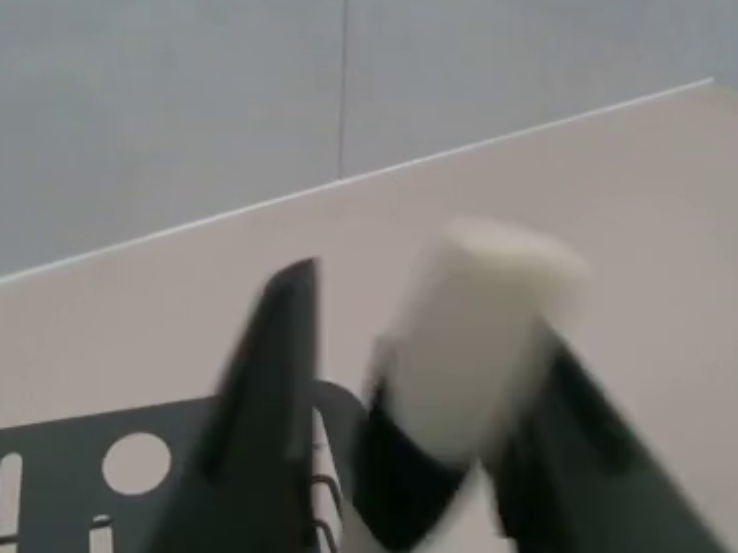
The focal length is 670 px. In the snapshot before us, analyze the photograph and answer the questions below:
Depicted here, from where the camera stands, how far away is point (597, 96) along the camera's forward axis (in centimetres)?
83.3

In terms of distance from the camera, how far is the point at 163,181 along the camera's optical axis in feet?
1.888

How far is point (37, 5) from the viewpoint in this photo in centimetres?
45.9

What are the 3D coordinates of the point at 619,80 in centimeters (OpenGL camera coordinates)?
(30.6, 24.2, -84.0)

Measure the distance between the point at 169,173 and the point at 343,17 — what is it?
0.206 m

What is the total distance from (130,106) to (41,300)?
0.174 meters

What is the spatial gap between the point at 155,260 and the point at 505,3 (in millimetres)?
430

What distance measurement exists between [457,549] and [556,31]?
0.574 metres

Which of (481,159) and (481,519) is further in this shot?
(481,159)

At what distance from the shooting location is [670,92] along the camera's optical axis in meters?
0.915

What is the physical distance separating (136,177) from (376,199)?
23.7 centimetres

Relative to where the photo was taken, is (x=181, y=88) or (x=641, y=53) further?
(x=641, y=53)

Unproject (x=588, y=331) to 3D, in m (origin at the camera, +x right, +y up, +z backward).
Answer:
(0.181, -0.046, -0.555)

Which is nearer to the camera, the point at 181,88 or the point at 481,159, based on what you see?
the point at 181,88

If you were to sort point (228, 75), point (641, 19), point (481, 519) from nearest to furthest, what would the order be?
point (481, 519) → point (228, 75) → point (641, 19)

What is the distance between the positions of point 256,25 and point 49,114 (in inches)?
7.09

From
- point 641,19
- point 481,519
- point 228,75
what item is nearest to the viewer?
point 481,519

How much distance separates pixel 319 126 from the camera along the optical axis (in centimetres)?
63.6

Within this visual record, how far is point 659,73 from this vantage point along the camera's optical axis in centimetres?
87.8

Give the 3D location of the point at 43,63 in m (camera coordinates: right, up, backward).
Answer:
(-0.239, 0.156, -0.478)

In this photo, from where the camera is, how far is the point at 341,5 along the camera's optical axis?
58.5cm

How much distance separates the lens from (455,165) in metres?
0.741

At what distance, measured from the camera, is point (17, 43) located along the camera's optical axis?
0.463 m
